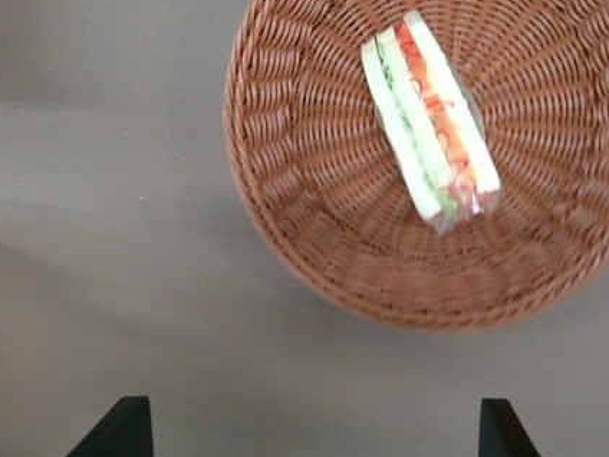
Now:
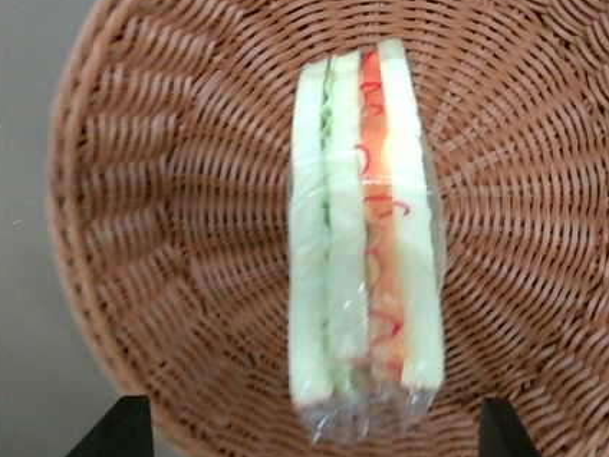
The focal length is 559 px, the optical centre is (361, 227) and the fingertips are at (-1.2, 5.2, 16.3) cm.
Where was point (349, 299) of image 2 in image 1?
[435, 159]
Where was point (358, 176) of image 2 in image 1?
[417, 95]
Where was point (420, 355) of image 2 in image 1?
[483, 173]
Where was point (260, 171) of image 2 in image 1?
[352, 124]
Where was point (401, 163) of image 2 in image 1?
[440, 80]
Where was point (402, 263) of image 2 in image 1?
[459, 131]
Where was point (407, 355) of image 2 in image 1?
[476, 175]
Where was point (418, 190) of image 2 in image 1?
[455, 91]
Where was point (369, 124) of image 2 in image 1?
[414, 65]
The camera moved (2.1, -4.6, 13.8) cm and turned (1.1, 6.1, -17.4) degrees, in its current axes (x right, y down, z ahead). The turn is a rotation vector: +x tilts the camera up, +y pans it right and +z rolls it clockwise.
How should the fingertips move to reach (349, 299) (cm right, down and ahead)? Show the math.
Same point in image 1: (435, 159)
Lens distortion: small
With the camera's turn undone = (435, 159) rotated by (-1.1, -6.1, 17.4) degrees = (391, 186)
Disparity in y = 186 - 299 = -113 px
Pixels from centre = 186 - 227 = -41 px
Depth = (focal length * move down - pixels from centre * move ahead) / disparity = (559 * (-4.6) - (-41) * 13.8) / (-113) = (-2571.4 - (-565.8)) / (-113) = -2005.6 / (-113) = 17.7 cm
Right of the camera = (x - centre x) * depth / focal length = (349 - 361) * 17.7 / 559 = -0.4 cm
Down from the camera = (y - centre y) * depth / focal length = (299 - 227) * 17.7 / 559 = 2.3 cm
Offset = (right, down, depth) - fingertips = (-0.4, 2.3, 17.7) - (-1.2, 5.2, 16.3) = (0.8, -2.9, 1.4) cm
Between the fingers? no
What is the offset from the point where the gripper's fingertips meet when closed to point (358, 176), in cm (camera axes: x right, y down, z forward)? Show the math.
Same point in image 1: (417, 95)
Lens distortion: small
With the camera's turn undone = (417, 95) rotated by (-1.1, -6.1, 17.4) degrees = (393, 121)
Disparity in y = 121 - 176 = -55 px
Pixels from centre = 121 - 227 = -106 px
Depth = (focal length * move down - pixels from centre * move ahead) / disparity = (559 * (-4.6) - (-106) * 13.8) / (-55) = (-2571.4 - (-1462.8)) / (-55) = -1108.6 / (-55) = 20.2 cm
Right of the camera = (x - centre x) * depth / focal length = (358 - 361) * 20.2 / 559 = -0.1 cm
Down from the camera = (y - centre y) * depth / focal length = (176 - 227) * 20.2 / 559 = -1.8 cm
Offset = (right, down, depth) - fingertips = (-0.1, -1.8, 20.2) - (-1.2, 5.2, 16.3) = (1.1, -7.0, 3.9) cm
Between the fingers? no
